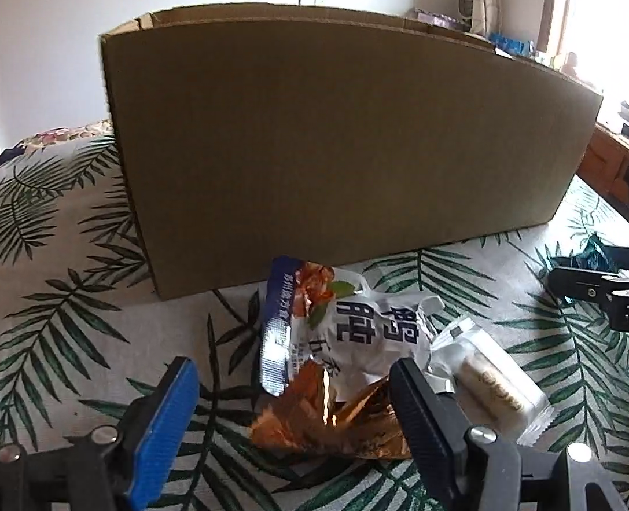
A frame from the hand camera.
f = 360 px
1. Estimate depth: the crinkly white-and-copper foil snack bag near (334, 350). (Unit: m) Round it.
0.14 m.
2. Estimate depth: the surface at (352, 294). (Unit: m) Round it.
0.15 m.
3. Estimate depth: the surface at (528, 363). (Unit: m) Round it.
0.15 m.
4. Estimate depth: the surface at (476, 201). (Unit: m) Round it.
0.19 m.
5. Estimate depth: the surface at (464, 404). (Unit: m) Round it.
0.13 m.
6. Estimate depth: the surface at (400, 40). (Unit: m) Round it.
0.11 m.
